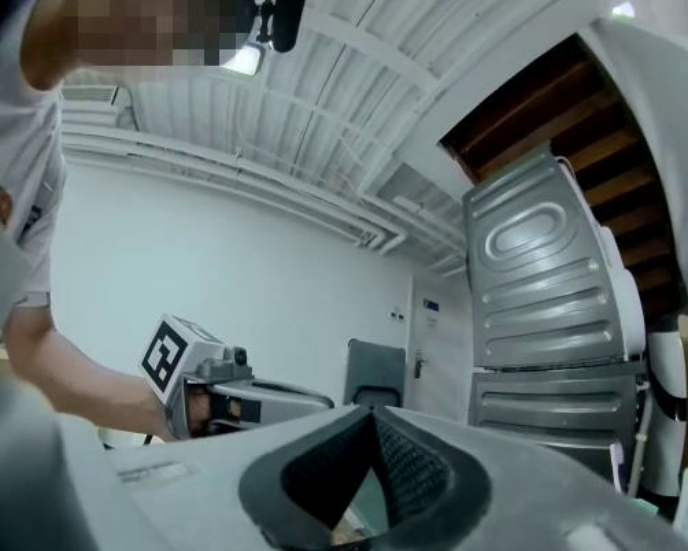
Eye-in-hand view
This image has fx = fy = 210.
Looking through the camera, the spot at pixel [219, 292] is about 169.9 cm away.
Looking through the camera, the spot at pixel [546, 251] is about 47.8 cm away.
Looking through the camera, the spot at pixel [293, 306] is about 190.3 cm away.
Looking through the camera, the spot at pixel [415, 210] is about 189.6 cm away.
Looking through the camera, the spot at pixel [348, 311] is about 210.0 cm away.
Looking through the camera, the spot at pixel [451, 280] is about 299.8 cm away.
